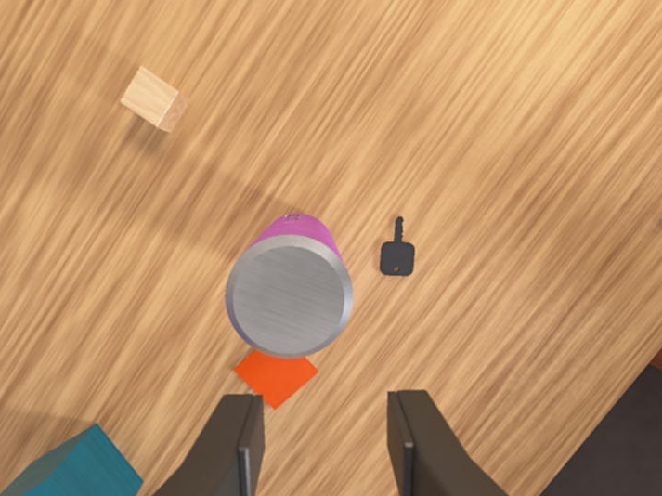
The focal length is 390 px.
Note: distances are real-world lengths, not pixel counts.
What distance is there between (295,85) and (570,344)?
29.1 centimetres

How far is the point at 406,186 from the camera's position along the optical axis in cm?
28.8

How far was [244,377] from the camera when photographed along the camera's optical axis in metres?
0.302

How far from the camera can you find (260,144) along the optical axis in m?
0.278

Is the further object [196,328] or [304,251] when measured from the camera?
[196,328]

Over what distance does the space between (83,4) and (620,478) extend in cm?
73.4

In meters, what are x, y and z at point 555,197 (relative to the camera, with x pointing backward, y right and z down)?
(-0.296, 0.169, -0.038)

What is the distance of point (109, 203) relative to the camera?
0.278 metres

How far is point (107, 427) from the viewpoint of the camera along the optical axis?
304 mm

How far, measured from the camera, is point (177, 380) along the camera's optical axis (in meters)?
0.301

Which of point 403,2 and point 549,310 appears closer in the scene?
point 403,2

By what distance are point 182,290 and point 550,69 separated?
310 millimetres

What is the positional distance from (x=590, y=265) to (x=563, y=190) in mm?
63

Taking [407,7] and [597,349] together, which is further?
[597,349]

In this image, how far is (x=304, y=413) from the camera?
312 mm

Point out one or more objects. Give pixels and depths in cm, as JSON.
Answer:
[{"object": "key", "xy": [397, 254], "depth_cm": 29.2}, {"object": "tile", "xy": [275, 375], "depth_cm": 30.3}, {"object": "block", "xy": [154, 100], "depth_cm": 24.4}, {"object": "can", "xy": [290, 289], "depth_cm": 15.8}]

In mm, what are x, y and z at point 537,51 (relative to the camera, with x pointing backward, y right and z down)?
(-279, 146, -139)

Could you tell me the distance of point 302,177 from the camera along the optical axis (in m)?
0.283
